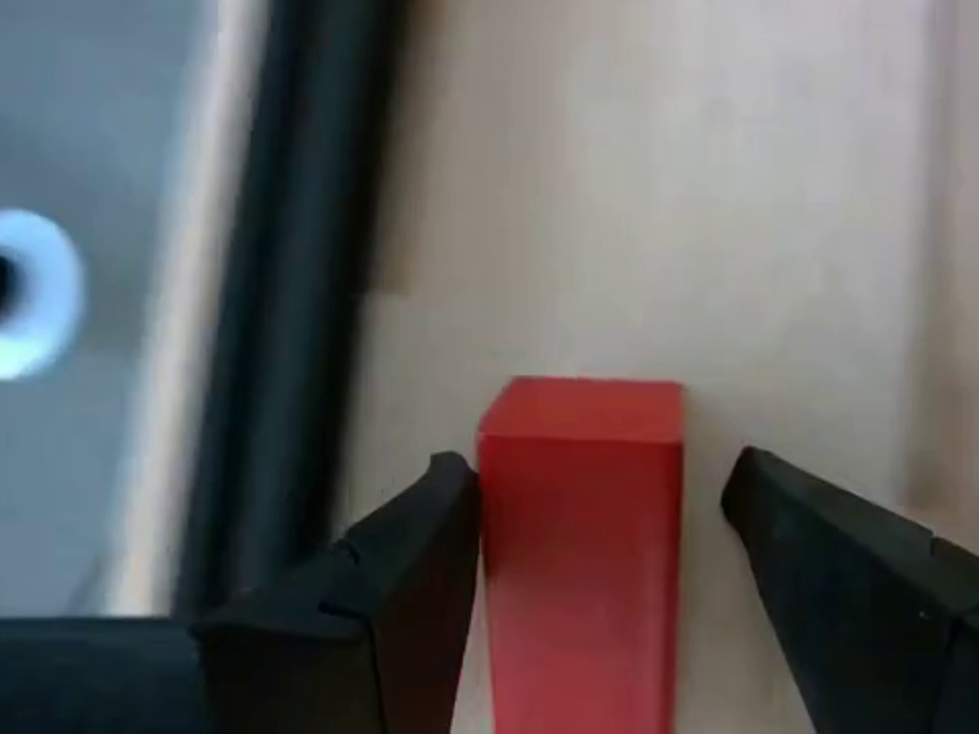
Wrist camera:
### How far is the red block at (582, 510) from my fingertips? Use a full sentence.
The Euclidean distance from the gripper fingertips to the red block at (582, 510) is 2.0 cm.

